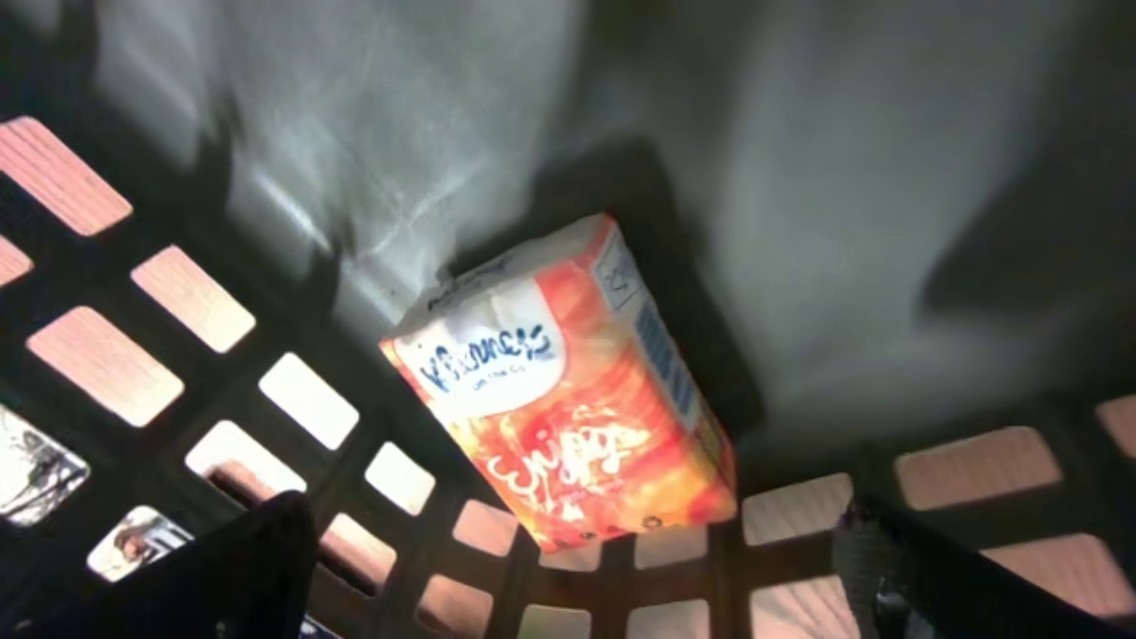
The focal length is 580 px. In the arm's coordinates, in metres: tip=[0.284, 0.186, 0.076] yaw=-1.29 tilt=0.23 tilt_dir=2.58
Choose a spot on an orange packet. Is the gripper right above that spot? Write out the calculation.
Orange packet: pixel (560, 400)
Going straight down, the gripper lands at: (590, 406)
Offset right in the image ≈ -0.006 m
Offset up in the image ≈ 0.001 m
Image right, in the arm's axes = (cos(yaw), sin(yaw)) = (cos(-1.29), sin(-1.29)) = (0.277, -0.961)
Image up, in the arm's axes = (-sin(yaw), cos(yaw)) = (0.961, 0.277)
Move = offset right * image right + offset up * image up = -0.006 * (0.277, -0.961) + 0.001 * (0.961, 0.277) = (-0.001, 0.006) m
New position = tip + move = (0.284, 0.186) + (-0.001, 0.006) = (0.283, 0.192) m
Length of the move = sqrt((-0.001)^2 + 0.006^2) = 0.006 m
Lined up (within 0.02 m)? 0.006 < 0.02, so yes
